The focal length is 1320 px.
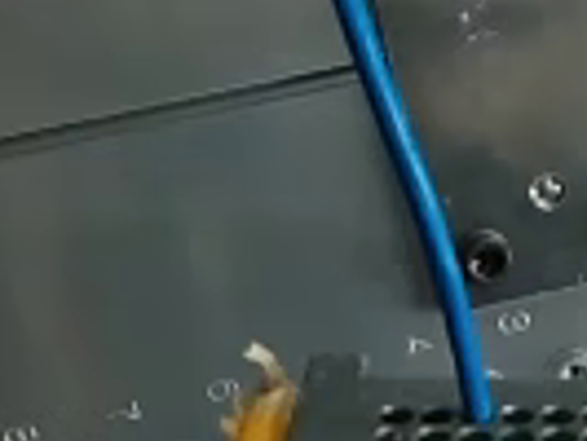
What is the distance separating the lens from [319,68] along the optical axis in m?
0.26

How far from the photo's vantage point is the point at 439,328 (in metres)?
0.26

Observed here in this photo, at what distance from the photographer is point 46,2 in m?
0.26

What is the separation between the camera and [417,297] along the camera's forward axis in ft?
0.86

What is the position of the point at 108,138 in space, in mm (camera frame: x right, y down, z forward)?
(-35, -15, 261)

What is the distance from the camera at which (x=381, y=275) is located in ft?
0.86

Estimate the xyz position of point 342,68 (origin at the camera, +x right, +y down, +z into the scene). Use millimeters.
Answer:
(9, -29, 259)

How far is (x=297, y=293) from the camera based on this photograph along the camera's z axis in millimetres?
264

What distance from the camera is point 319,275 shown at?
263 mm

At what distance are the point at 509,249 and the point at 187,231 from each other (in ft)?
0.20

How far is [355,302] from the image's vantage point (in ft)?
0.87

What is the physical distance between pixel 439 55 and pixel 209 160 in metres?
0.05

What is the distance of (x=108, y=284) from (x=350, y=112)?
0.189ft

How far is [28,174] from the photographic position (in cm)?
26.3

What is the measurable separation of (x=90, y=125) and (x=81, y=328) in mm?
39

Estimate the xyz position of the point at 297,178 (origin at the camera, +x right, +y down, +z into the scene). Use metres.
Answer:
(0.001, -0.008, 0.261)

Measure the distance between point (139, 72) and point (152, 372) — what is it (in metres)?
0.06

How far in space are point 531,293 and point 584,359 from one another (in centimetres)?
1.9
